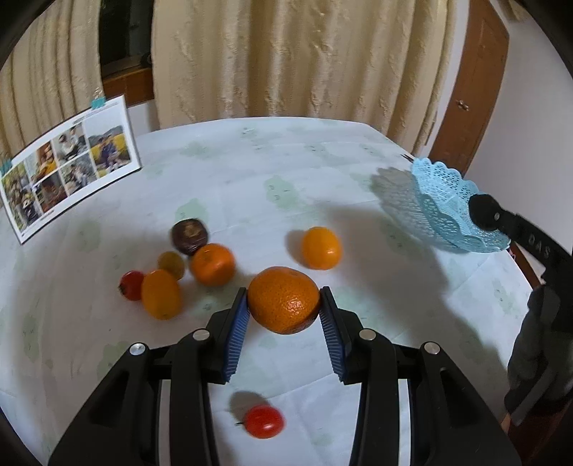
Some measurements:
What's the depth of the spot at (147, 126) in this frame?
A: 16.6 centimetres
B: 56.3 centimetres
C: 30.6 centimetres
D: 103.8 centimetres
B
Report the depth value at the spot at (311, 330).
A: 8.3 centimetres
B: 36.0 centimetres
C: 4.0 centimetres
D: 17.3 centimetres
D
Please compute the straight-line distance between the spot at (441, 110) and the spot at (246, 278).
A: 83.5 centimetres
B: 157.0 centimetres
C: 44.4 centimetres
B
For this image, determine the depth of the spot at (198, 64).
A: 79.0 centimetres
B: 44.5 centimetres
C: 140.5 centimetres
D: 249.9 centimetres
B
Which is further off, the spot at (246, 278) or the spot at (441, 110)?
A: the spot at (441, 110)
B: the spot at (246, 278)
A
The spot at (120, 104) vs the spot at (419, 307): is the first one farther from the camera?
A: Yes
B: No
A
